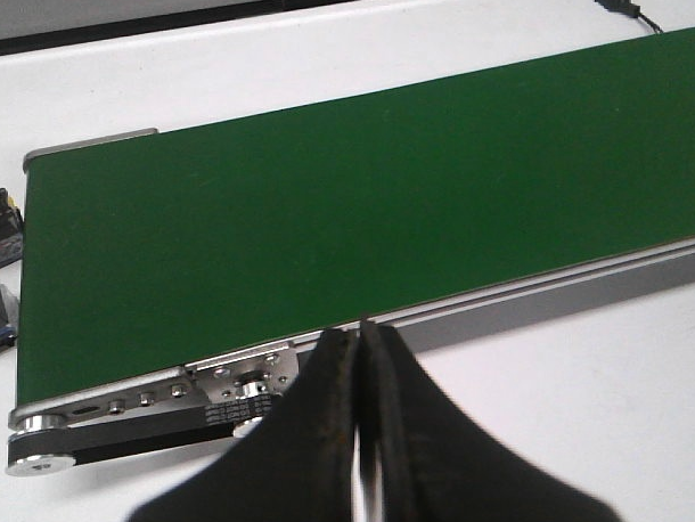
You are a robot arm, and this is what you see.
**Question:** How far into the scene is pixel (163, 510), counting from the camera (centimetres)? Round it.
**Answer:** 6

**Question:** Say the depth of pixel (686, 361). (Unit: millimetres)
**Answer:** 336

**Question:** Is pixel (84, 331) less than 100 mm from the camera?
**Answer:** Nope

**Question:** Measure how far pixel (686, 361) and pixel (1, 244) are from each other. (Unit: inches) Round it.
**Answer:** 17

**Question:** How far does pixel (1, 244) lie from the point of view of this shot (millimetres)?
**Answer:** 361

